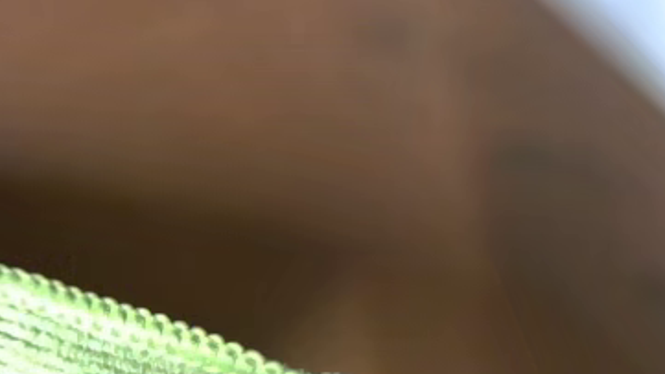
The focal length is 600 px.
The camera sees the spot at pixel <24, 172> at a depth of 23.9 cm.
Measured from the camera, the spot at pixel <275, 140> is 27.0 cm away.
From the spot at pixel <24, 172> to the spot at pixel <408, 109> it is 16.8 cm.
